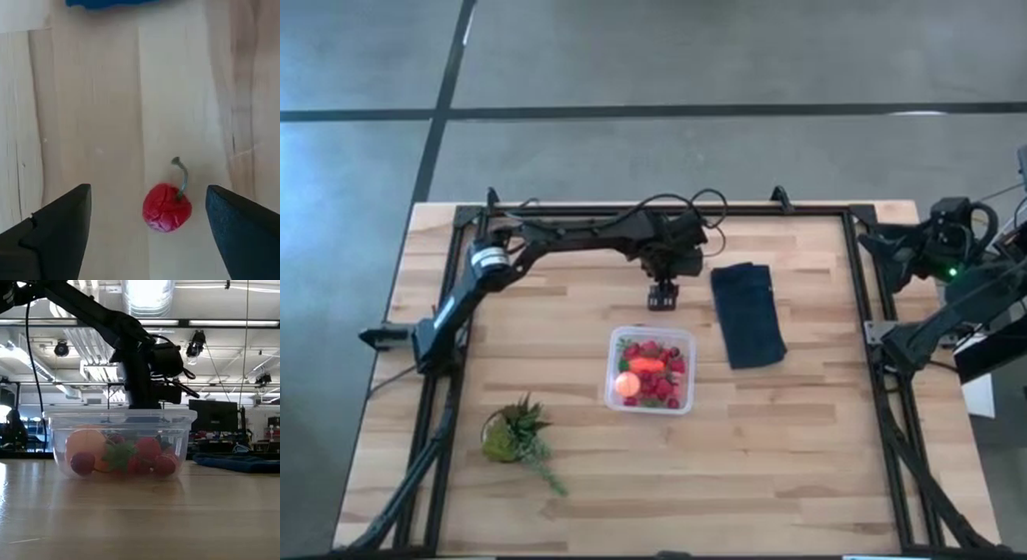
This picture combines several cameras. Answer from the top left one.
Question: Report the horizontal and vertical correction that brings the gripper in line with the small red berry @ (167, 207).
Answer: Right by 1.1 cm, down by 1.6 cm

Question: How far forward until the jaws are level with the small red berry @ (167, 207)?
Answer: 1.7 cm

